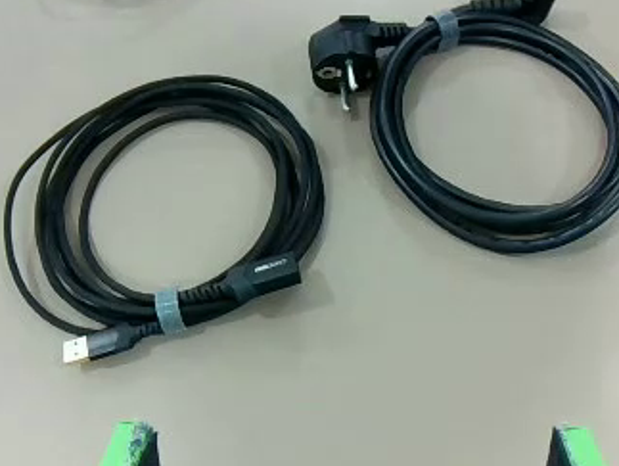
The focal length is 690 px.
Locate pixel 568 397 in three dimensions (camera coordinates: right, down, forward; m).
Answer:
(0.116, 0.074, 0.291)

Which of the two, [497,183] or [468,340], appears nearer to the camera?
[468,340]

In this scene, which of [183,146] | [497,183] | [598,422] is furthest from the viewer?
[183,146]

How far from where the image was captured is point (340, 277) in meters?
0.331

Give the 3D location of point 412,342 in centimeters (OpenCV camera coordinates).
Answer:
(4.7, 5.0, 31.1)

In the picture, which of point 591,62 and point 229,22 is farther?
point 229,22

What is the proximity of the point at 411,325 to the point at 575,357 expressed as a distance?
79 mm

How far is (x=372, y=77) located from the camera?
1.240ft

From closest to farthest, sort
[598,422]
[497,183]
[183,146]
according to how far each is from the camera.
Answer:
[598,422] < [497,183] < [183,146]

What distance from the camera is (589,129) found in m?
0.359

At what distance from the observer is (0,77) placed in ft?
1.377

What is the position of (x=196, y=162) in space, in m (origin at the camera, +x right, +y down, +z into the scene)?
(-0.061, -0.038, 0.370)

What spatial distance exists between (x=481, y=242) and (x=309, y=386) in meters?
0.107

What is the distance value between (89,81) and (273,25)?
0.119m

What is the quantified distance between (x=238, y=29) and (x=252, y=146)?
91 millimetres

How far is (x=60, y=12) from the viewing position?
44.4 centimetres

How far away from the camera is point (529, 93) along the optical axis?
1.224ft

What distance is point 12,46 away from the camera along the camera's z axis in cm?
43.3

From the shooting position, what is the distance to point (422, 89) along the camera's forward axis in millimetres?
381

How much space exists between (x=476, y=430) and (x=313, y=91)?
0.675 feet

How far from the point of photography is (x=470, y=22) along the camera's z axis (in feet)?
1.261

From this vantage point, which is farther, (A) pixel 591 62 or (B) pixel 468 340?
(A) pixel 591 62

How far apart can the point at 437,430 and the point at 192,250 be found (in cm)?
14.9
